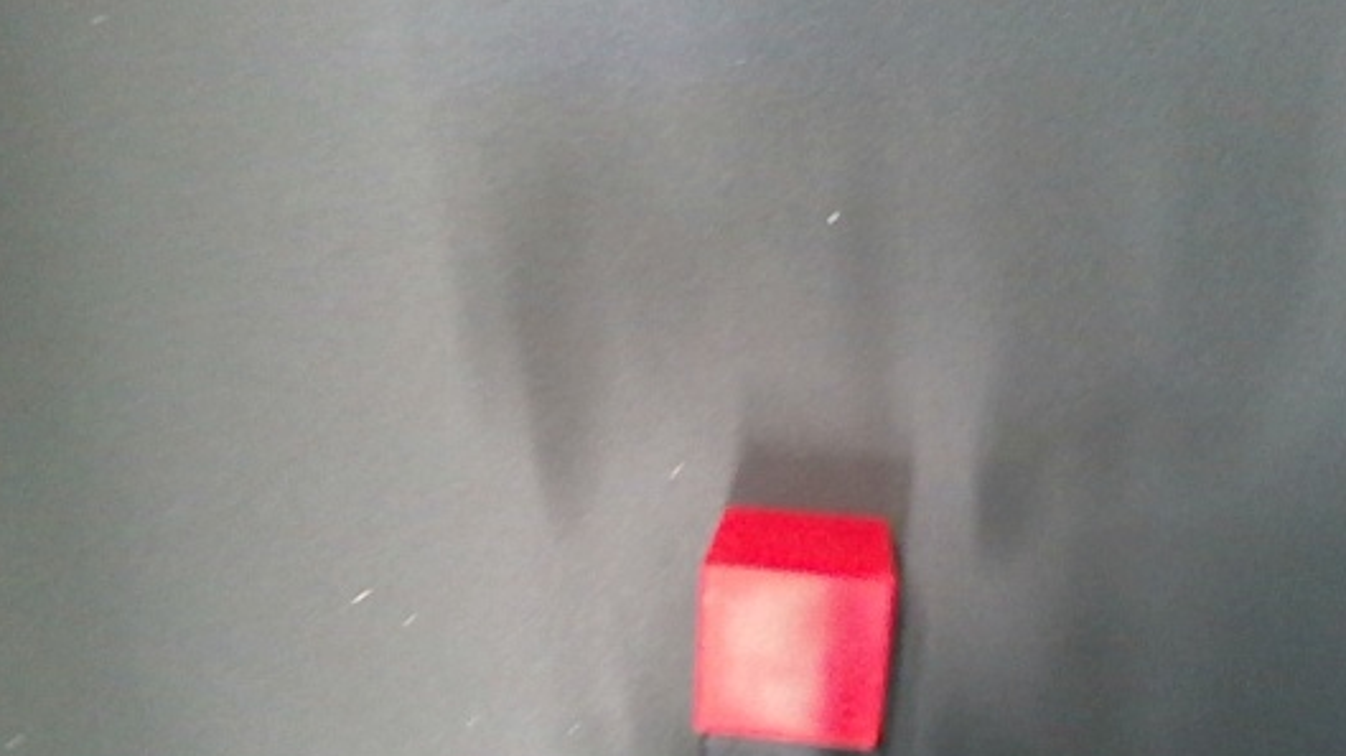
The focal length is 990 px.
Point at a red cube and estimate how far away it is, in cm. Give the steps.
Location: (800, 586)
Opposite edges: (697, 618), (892, 636)
Apparent size = sqrt((892 - 697)^2 + (636 - 618)^2) = 196 px
Real size ≈ 3.5 cm
Distance from the camera = focal length * real size / apparent size = 990 * 3.5 / 196 = 17.7 cm
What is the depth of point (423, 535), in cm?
21.8
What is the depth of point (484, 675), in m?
0.23
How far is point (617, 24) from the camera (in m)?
0.18
